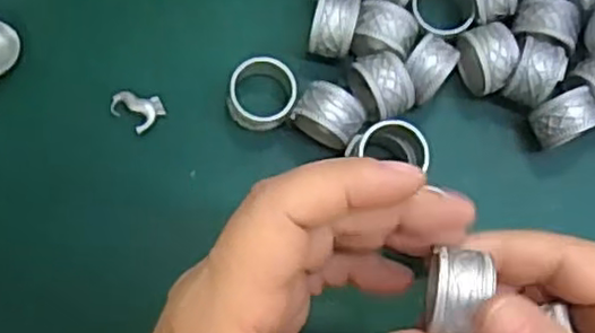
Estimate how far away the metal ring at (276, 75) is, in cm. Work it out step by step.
Edge pixels: (261, 56), (261, 132)
Actual size ≈ 3.2 cm
Apparent size = 132 - 56 = 76 px
Focal length ≈ 740 px
Depth = focal length * actual size / apparent size = 740 * 3.2 / 76 = 31.2 cm
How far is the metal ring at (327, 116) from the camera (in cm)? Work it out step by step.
Edge pixels: (301, 95), (358, 132)
Actual size ≈ 2.8 cm
Apparent size = sqrt((358 - 301)^2 + (132 - 95)^2) = 68 px
Depth = focal length * actual size / apparent size = 740 * 2.8 / 68 = 30.5 cm
